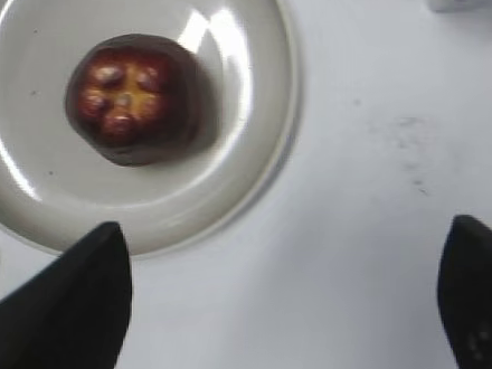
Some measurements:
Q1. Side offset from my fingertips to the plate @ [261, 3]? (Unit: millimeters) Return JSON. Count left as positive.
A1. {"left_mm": 11}

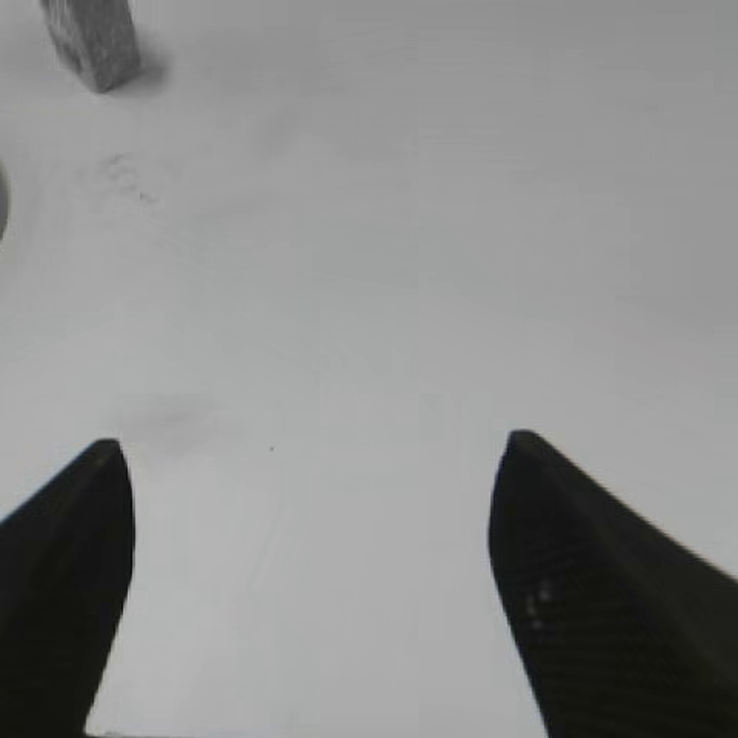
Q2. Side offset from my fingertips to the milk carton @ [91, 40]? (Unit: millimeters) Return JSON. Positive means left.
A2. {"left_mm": 128}

